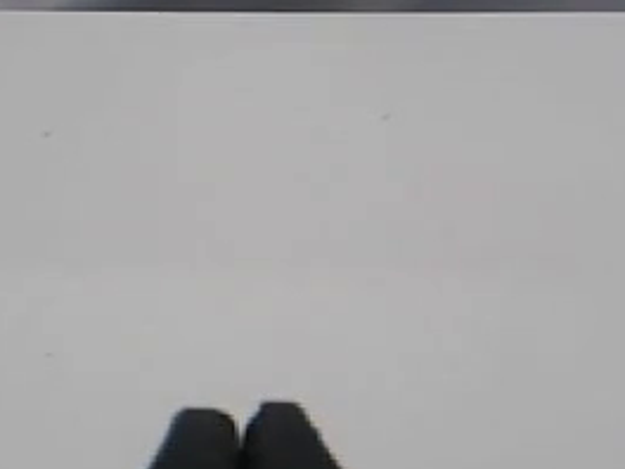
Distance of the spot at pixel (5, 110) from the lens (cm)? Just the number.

55.9

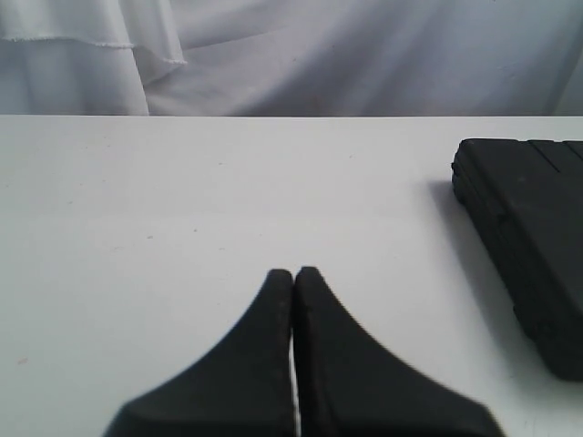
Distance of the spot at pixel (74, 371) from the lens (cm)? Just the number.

30.6

